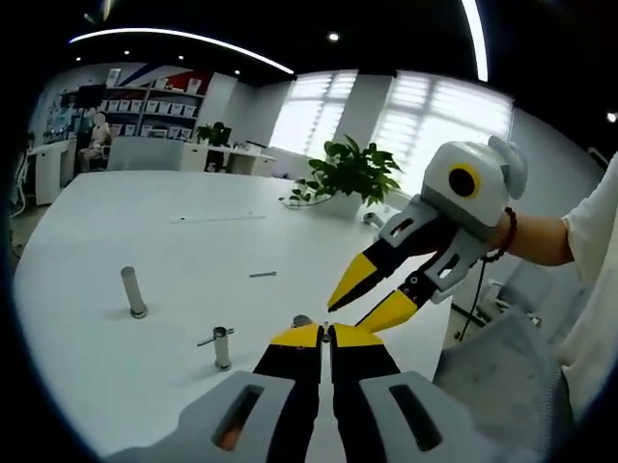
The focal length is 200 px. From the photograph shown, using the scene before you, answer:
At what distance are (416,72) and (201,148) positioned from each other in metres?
3.216

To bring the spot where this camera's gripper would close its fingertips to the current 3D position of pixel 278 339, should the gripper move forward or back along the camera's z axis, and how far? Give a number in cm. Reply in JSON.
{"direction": "back", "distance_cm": 2.8}

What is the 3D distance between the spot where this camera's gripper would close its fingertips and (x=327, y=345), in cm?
16.2

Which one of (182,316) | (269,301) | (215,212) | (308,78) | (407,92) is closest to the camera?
(182,316)

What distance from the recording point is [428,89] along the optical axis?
1.946 m

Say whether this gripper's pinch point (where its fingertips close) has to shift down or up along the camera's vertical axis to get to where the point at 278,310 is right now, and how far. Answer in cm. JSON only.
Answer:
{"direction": "down", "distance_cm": 5.1}

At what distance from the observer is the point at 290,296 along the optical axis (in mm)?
318

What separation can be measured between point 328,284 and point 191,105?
209.07 inches

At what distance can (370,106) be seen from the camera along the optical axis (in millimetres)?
2492

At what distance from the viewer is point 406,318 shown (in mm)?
121

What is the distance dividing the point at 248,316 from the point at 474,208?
0.917ft

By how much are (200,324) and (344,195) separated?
751mm

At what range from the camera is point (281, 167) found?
371.2 cm

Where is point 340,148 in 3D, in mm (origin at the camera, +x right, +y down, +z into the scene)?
(73, -380, 832)

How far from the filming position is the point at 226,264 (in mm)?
331

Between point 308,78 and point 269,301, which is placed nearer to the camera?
point 269,301

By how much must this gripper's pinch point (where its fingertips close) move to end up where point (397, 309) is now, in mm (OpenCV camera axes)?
(46, -9, 8)

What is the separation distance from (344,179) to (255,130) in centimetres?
453.6

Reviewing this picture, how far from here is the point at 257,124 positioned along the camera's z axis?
13.957 feet

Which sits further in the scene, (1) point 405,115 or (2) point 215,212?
(1) point 405,115

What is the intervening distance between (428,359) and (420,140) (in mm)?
2573

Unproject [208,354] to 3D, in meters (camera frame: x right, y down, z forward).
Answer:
(-0.127, 0.132, 0.170)

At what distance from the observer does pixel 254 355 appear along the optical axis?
0.195m

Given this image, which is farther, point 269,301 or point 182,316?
point 269,301

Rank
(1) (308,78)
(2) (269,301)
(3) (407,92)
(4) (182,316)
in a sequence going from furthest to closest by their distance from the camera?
(1) (308,78)
(3) (407,92)
(2) (269,301)
(4) (182,316)

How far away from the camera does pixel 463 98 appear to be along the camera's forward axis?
1.672 m

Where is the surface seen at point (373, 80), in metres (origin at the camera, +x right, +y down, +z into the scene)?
(0.761, -2.375, 2.404)
